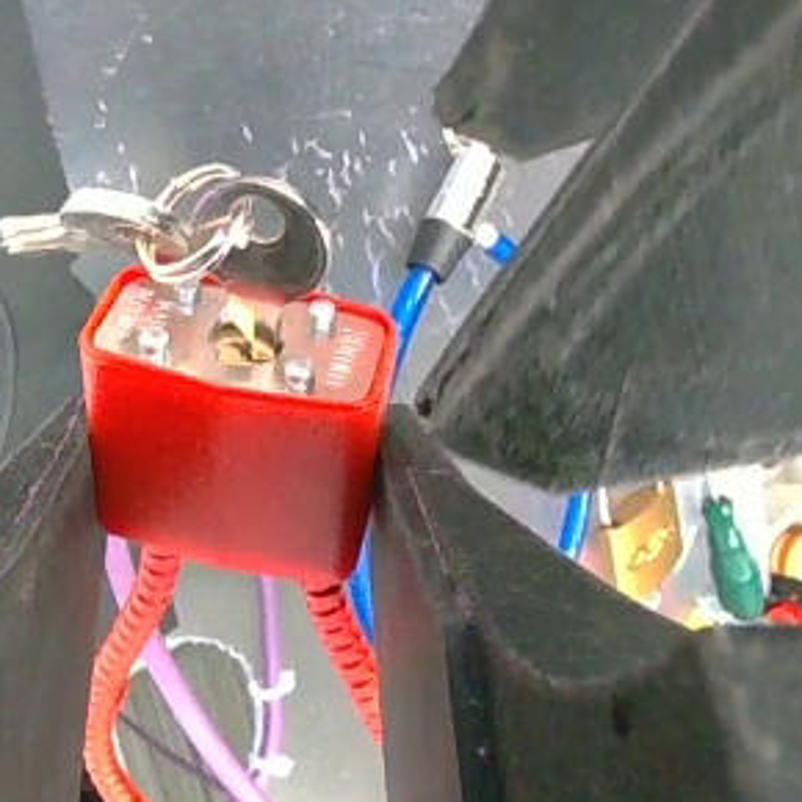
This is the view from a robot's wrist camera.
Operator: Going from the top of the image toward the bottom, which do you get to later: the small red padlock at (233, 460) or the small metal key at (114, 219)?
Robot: the small red padlock
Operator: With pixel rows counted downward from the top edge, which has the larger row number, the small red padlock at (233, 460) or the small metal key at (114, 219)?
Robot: the small red padlock
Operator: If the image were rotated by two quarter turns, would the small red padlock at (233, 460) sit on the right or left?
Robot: right
